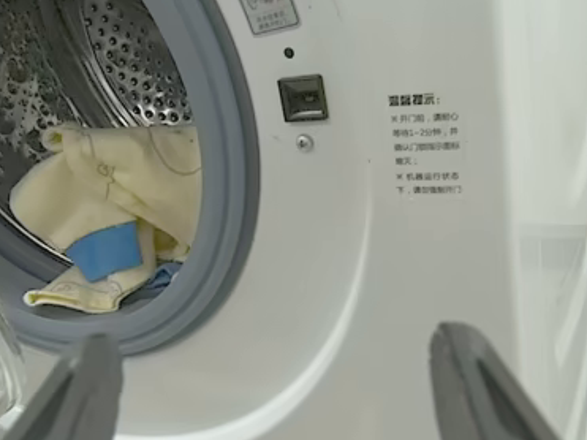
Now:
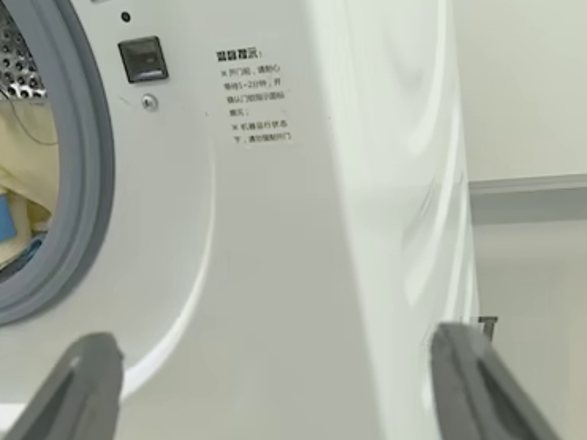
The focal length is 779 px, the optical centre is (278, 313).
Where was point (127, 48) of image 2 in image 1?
[287, 85]
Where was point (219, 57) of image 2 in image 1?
[390, 102]
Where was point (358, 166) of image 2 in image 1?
[527, 224]
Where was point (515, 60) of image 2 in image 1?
out of view
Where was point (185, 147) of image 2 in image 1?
[337, 192]
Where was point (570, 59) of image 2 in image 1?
out of view
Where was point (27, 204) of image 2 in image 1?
[155, 233]
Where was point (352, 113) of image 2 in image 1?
[527, 166]
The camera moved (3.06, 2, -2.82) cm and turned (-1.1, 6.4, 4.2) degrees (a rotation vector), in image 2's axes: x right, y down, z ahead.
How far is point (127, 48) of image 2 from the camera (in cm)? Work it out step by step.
Same point in image 1: (287, 85)
Lens distortion: small
Without the rotation = (287, 85) rotated by (1.1, -6.4, -4.2) degrees = (182, 70)
Shift in x = 182 - 127 = 55 px
Pixels from centre = 182 - 278 = -96 px
Depth = (focal length * move right - pixels from centre * move ahead) / shift = (779 * 3.06 - (-96) * (-2.82)) / 55 = (2383.74 - 270.72) / 55 = 2113.02 / 55 = 38.4 cm
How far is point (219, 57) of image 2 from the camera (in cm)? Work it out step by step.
Same point in image 1: (390, 102)
Lens distortion: small
Without the rotation = (390, 102) rotated by (1.1, -6.4, -4.2) degrees = (286, 83)
Shift in x = 286 - 219 = 67 px
Pixels from centre = 286 - 278 = 8 px
Depth = (focal length * move right - pixels from centre * move ahead) / shift = (779 * 3.06 - 8 * (-2.82)) / 67 = (2383.74 - (-22.56)) / 67 = 2406.3 / 67 = 35.9 cm
